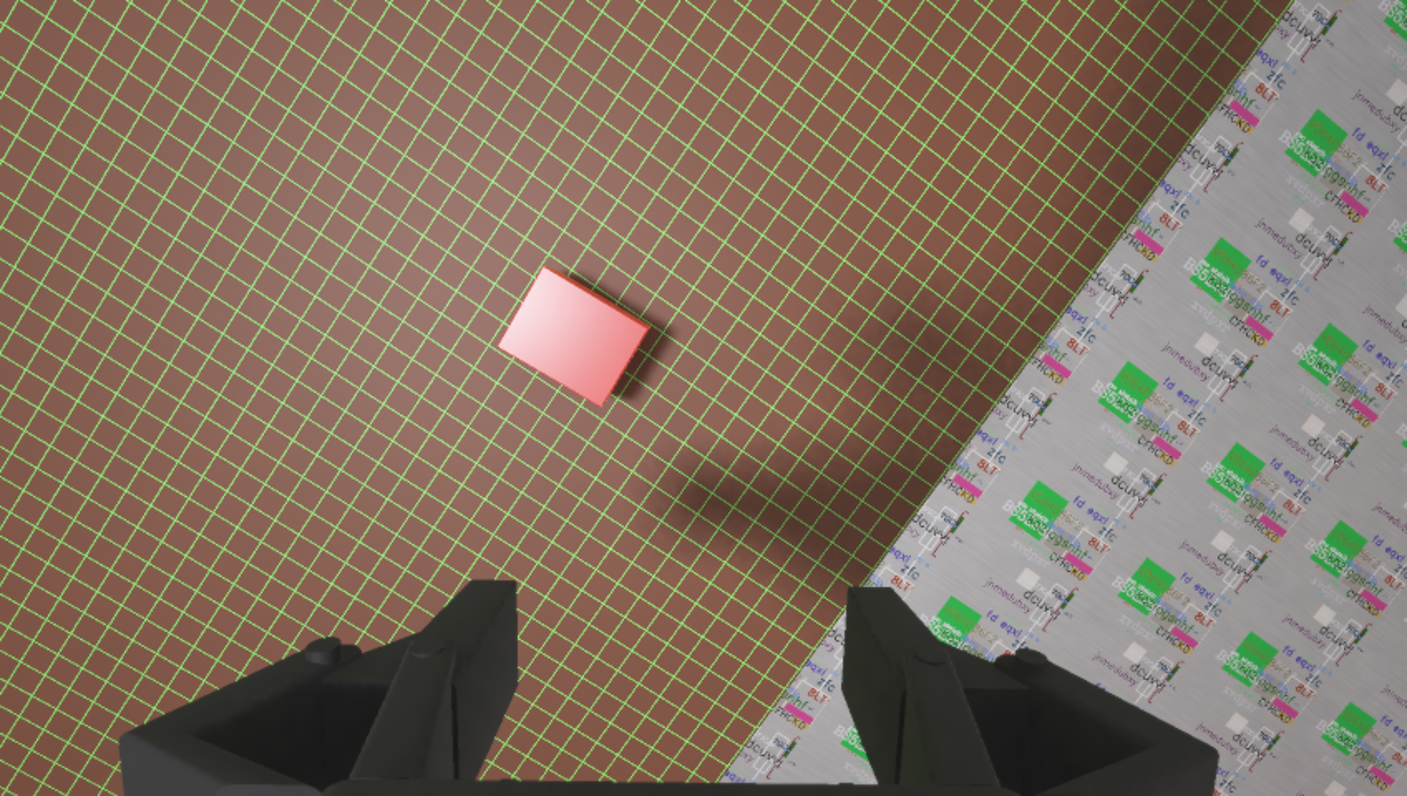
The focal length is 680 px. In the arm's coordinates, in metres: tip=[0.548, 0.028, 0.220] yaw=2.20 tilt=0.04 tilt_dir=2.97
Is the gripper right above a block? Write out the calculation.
Block: pixel (573, 335)
Where the gripper would land: (676, 463)
Gap right in the picture ≈ -0.038 m
Gap up in the picture ≈ 0.053 m
Picture right, in the arm's axes = (cos(yaw), sin(yaw)) = (cos(2.20), sin(2.20)) = (-0.589, 0.808)
Picture up, in the arm's axes = (-sin(yaw), cos(yaw)) = (-0.808, -0.589)
Move = gap right × picture right + gap up × picture up = -0.038 × (-0.589, 0.808) + 0.053 × (-0.808, -0.589) = (-0.020, -0.062) m
Goal = tip + move = (0.548, 0.028) + (-0.020, -0.062) = (0.528, -0.034) m
Distance to move = √((-0.020)² + (-0.062)²) = 0.065 m
Lined up (within 0.02 m)? 0.065 ≥ 0.02, so no
